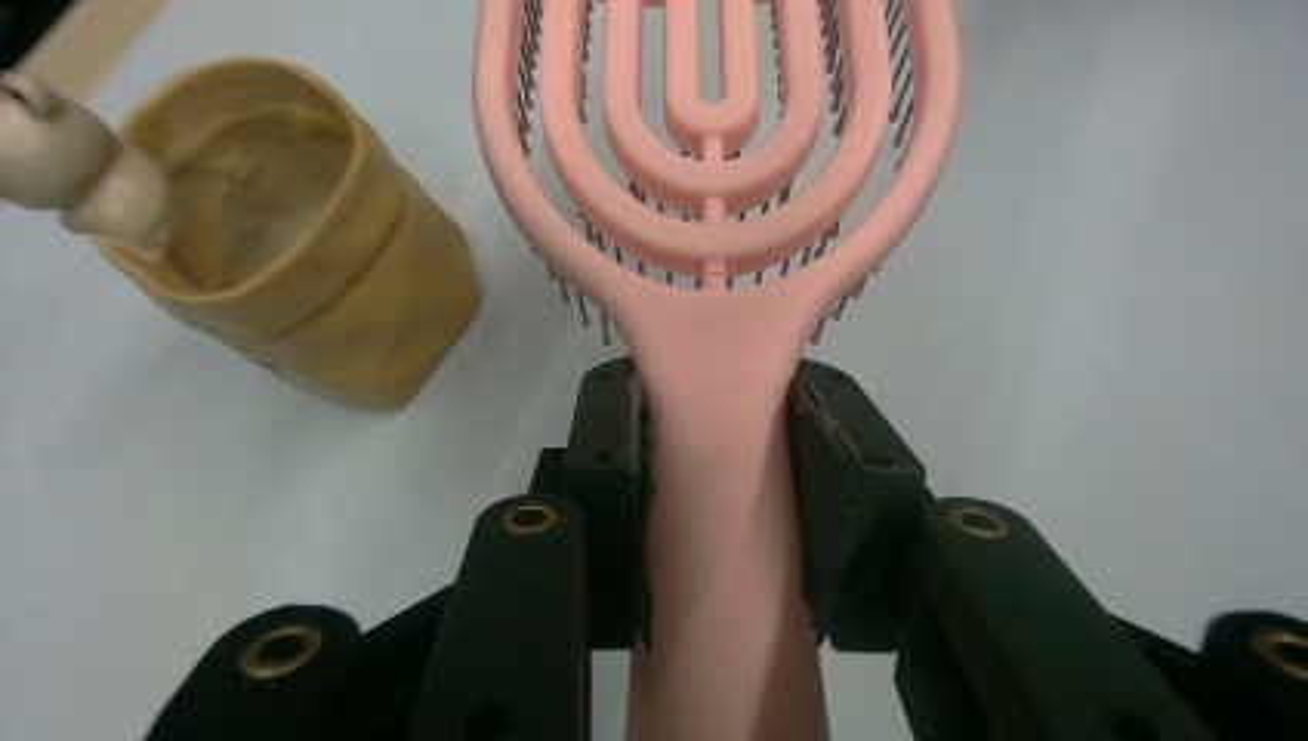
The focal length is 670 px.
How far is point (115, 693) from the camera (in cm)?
19.7
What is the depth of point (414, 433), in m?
0.21
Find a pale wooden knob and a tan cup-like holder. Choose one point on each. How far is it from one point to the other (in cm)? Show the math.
Pale wooden knob: pixel (69, 159), depth ~ 14.7 cm
Tan cup-like holder: pixel (291, 294), depth ~ 15.5 cm
Offset across the image ~ 5.4 cm
Depth offset = 15.5 - 14.7 = 0.8 cm
Straight-line distance = sqrt(offset across the image**2 + depth offset**2) = sqrt(5.4**2 + 0.8**2) = 5.5 cm
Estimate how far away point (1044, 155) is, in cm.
21.6
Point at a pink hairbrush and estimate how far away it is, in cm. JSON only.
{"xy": [717, 202], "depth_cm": 8.8}
